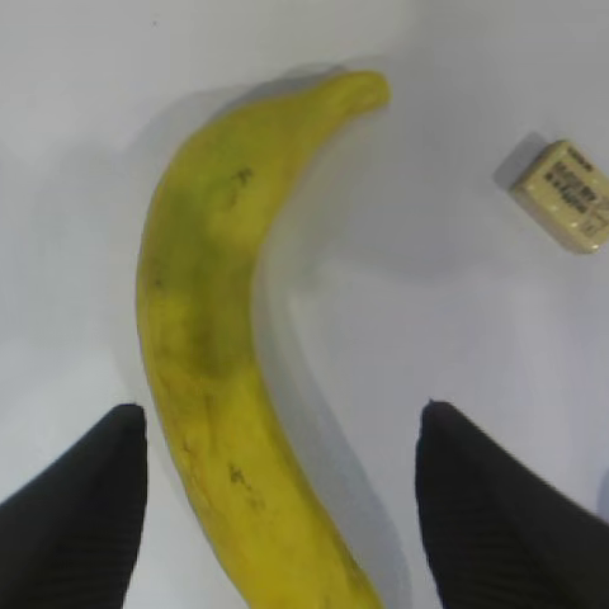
Prompt: Figure out the three-component gripper-frame offset to the yellow banana.
Response: left: 1.5 cm, up: 3.8 cm, forward: 5.7 cm

